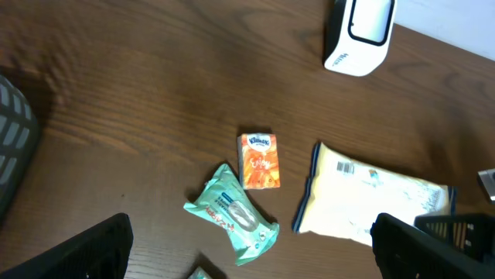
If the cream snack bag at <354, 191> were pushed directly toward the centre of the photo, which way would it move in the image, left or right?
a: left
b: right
a
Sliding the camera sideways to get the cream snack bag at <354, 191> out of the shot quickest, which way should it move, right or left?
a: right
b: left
b
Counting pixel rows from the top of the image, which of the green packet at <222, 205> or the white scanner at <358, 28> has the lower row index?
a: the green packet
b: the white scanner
b
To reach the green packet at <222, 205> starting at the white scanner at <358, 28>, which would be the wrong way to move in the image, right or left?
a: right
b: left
a
